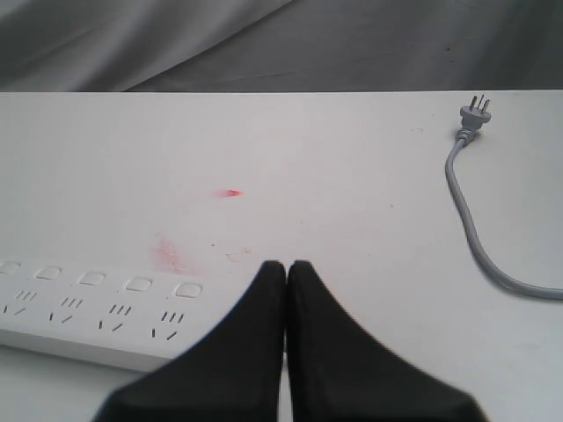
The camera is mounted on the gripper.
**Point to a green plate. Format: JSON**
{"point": null}

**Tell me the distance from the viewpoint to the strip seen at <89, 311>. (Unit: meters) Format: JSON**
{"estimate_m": 0.321}

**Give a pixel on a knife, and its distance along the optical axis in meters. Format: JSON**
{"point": null, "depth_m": null}

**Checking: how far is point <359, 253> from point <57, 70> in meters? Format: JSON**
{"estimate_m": 1.346}

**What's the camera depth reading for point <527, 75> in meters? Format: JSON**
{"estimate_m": 1.096}

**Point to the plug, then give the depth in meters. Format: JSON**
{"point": [474, 115], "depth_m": 0.496}

